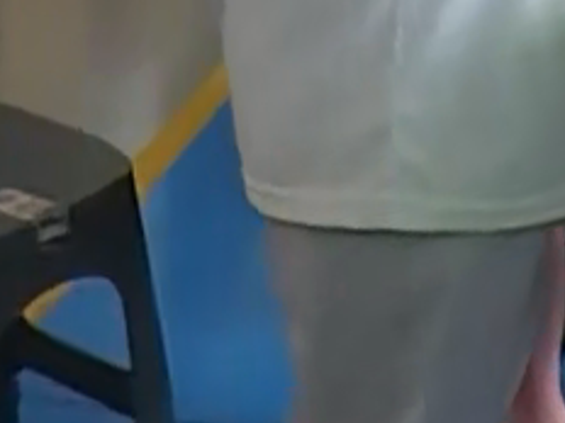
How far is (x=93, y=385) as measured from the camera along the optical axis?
1.737 meters

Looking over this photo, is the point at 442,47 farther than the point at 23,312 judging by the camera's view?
No

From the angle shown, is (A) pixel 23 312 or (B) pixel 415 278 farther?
(A) pixel 23 312

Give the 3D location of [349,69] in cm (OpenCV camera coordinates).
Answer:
(4.6, -9.8, 97.6)

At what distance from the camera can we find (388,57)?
0.953 metres

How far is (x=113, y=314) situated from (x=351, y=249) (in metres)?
0.587

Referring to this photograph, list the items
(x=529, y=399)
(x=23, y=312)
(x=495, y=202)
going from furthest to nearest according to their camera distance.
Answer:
(x=529, y=399) > (x=23, y=312) > (x=495, y=202)

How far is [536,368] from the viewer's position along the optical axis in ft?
5.585

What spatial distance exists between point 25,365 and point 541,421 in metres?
0.622

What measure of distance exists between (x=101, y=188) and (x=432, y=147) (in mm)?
470

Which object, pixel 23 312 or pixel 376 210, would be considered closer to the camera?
pixel 376 210

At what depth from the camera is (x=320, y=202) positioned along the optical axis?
3.163ft

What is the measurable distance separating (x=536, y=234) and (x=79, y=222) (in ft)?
1.820

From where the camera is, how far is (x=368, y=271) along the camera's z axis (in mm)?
980

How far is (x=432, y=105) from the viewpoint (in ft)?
3.241

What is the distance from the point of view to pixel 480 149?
104.8 cm

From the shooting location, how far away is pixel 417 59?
0.950m

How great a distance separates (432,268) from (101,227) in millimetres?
492

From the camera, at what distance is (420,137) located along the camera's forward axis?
3.341ft

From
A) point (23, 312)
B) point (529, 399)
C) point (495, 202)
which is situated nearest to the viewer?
point (495, 202)

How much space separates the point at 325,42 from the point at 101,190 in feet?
1.584

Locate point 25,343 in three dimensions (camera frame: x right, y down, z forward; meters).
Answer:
(-0.286, 0.148, 1.644)

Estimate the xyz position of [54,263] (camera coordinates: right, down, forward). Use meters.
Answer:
(-0.218, 0.050, 1.408)
